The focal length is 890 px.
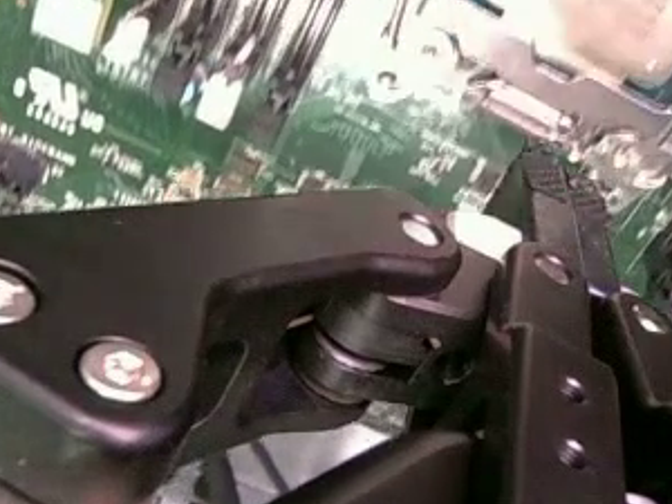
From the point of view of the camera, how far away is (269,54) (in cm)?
19.0

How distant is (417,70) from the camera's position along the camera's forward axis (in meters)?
0.19

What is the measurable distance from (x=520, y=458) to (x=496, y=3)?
0.388 ft

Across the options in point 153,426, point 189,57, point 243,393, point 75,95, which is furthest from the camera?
point 75,95

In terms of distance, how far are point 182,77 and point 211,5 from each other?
1.6 centimetres

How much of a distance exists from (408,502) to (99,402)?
27mm

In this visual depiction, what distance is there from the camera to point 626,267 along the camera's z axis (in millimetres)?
207

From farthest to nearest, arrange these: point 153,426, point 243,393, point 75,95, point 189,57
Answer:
point 75,95 → point 189,57 → point 243,393 → point 153,426

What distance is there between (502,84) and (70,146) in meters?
0.10

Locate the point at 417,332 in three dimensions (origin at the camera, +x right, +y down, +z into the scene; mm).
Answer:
(10, 10, 110)

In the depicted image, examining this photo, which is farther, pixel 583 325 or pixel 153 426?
pixel 583 325

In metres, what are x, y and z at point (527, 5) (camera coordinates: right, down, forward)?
(0.038, -0.048, 0.172)

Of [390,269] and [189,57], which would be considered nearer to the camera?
[390,269]

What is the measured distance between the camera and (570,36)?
0.570 feet

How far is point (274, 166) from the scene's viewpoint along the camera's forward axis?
211 millimetres

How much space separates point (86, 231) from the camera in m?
0.09

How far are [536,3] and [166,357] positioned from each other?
0.402ft

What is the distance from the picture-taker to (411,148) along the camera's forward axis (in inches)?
7.95

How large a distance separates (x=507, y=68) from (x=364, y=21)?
3.1cm

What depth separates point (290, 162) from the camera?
0.21 meters

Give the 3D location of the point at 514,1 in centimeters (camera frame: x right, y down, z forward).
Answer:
(3.5, -4.9, 17.2)

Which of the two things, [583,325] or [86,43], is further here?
[86,43]

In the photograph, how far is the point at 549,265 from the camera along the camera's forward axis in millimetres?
121
